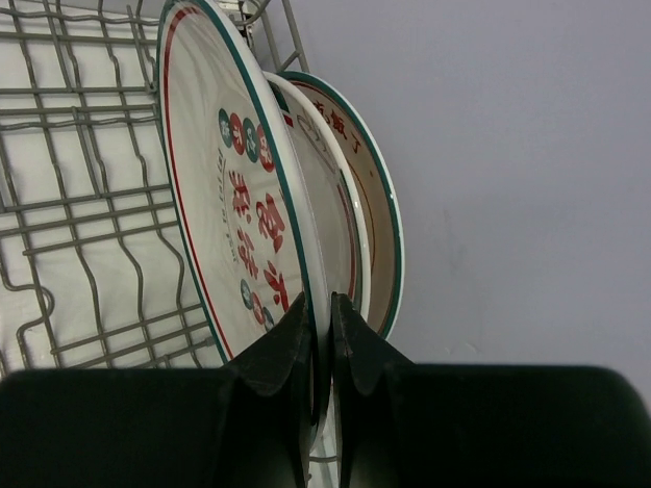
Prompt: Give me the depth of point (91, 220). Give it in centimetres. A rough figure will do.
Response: 30 centimetres

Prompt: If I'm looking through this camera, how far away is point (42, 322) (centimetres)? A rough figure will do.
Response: 27 centimetres

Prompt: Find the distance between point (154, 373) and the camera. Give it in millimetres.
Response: 34 millimetres

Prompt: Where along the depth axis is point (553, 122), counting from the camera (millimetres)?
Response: 223 millimetres

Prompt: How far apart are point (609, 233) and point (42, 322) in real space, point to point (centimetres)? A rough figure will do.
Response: 35 centimetres

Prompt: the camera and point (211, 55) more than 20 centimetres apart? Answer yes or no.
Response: No

